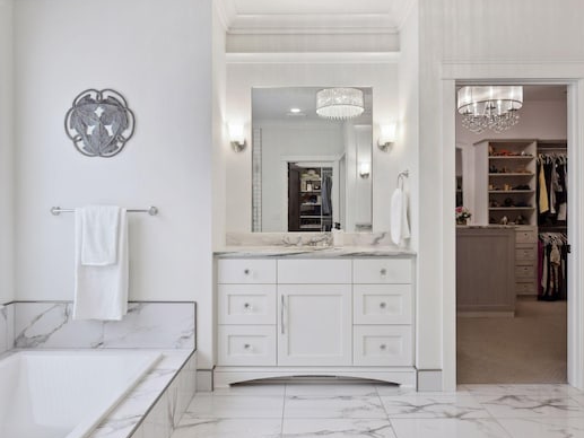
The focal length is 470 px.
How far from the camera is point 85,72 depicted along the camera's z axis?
2.94 metres

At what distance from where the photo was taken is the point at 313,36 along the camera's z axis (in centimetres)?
347

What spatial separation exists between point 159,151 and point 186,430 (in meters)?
1.62

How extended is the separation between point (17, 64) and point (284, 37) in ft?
5.84

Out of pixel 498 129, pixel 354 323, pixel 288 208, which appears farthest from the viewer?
pixel 498 129

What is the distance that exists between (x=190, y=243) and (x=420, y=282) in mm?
1479

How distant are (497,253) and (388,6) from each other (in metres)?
2.99

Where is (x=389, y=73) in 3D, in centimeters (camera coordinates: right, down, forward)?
(75, -112, 360)

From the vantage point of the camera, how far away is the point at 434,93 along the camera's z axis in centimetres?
297

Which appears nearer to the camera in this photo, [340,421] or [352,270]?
[340,421]

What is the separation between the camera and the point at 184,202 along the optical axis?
2953 mm

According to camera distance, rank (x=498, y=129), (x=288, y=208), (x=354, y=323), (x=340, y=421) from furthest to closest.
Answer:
(x=498, y=129)
(x=288, y=208)
(x=354, y=323)
(x=340, y=421)

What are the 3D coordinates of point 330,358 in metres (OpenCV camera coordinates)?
(0.25, 0.90, 3.03)

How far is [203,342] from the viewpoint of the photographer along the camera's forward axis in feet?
9.81

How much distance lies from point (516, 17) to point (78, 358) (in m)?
3.37

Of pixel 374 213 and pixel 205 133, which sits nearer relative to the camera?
pixel 205 133

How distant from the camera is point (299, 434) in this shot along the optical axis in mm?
2409

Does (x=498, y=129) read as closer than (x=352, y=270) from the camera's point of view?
No

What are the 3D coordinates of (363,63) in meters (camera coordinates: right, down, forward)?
(0.55, -1.20, 3.59)

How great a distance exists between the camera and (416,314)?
3.01 meters

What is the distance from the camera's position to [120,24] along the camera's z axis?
2942 millimetres

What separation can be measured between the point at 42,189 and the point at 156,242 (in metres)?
0.78

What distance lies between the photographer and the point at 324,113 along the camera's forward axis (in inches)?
143
